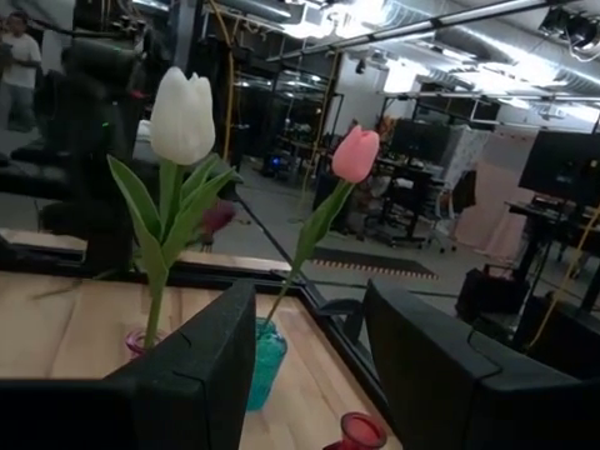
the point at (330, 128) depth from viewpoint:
5358 millimetres
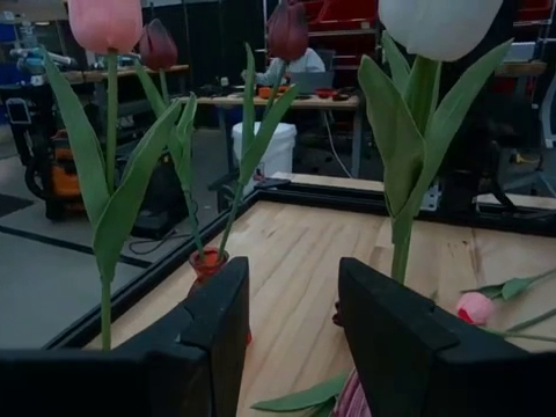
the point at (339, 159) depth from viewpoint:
3289 millimetres
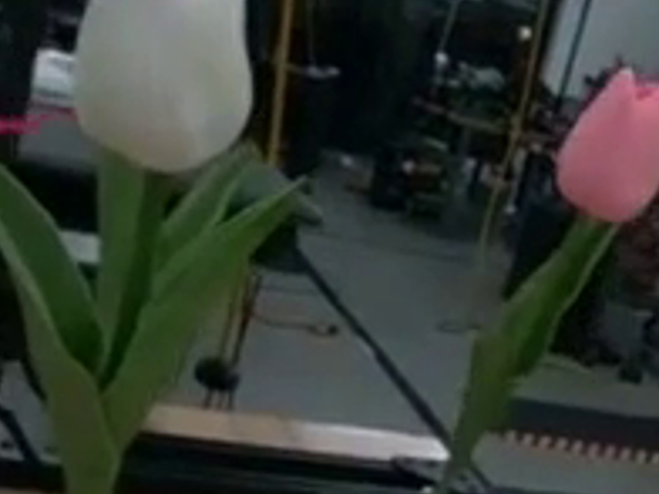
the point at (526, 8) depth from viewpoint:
5367 millimetres
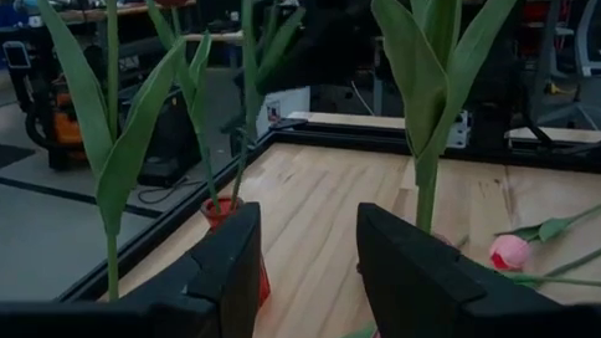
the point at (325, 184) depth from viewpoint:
601 millimetres
